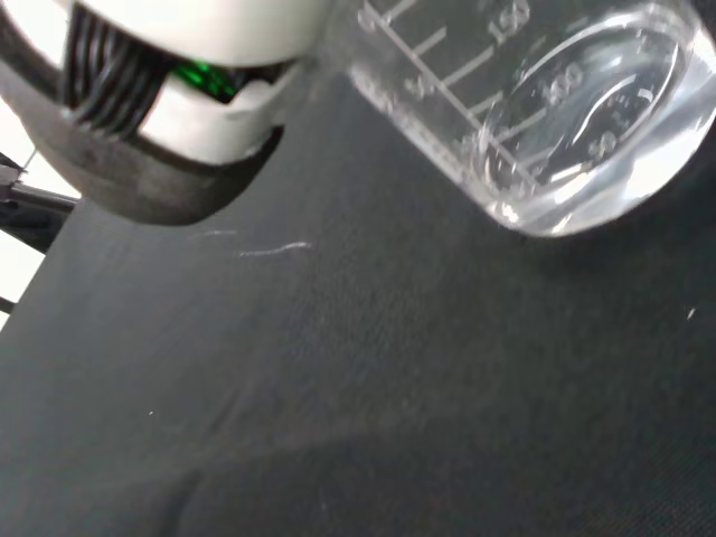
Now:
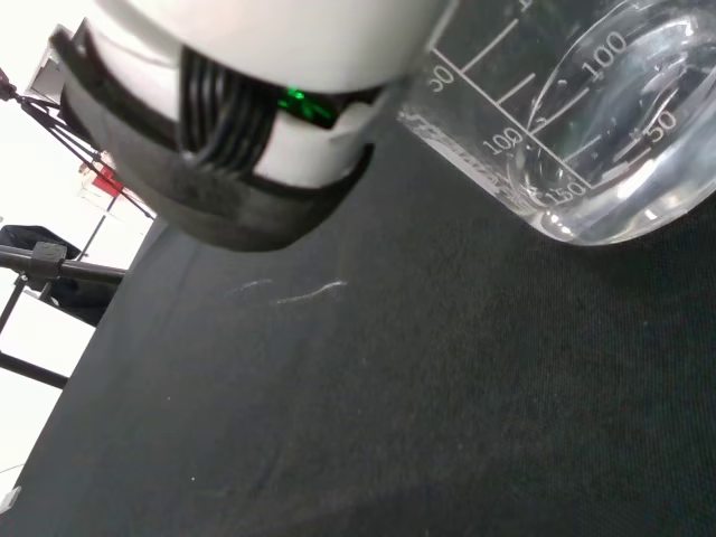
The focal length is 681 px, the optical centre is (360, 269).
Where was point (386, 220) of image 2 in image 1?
[351, 189]
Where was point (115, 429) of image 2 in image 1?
[68, 361]
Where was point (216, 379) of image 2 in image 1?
[175, 323]
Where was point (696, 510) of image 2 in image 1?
[593, 469]
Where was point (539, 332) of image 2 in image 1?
[482, 310]
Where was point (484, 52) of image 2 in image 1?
[460, 68]
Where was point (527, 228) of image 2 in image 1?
[482, 214]
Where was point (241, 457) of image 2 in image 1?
[199, 397]
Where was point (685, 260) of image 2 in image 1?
[610, 261]
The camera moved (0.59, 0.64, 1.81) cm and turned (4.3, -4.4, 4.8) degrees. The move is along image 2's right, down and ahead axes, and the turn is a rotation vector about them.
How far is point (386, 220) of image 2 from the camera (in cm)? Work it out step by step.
In image 1: (351, 189)
Lens distortion: small
Corrected for the turn = (351, 189) rotated by (-4.3, 4.4, -4.8) degrees = (399, 239)
Parallax in y = 239 − 220 = 19 px
Pixels from centre = 239 − 269 = -30 px
Depth = (focal length × move down − pixels from centre × move ahead) ÷ parallax = (681 × 0.64 − (-30) × 1.81) ÷ 19 = (435.84 − (-54.3)) ÷ 19 = 490.14 ÷ 19 = 25.8 cm
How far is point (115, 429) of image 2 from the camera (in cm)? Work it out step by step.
In image 1: (68, 361)
Lens distortion: small
Corrected for the turn = (68, 361) rotated by (-4.3, 4.4, -4.8) degrees = (135, 432)
Parallax in x = 135 − 115 = 20 px
Pixels from centre = 135 − 360 = -225 px
Depth = (focal length × move right − pixels from centre × move ahead) ÷ parallax = (681 × 0.59 − (-225) × 1.81) ÷ 20 = (401.79 − (-407.25)) ÷ 20 = 809.04 ÷ 20 = 40.5 cm
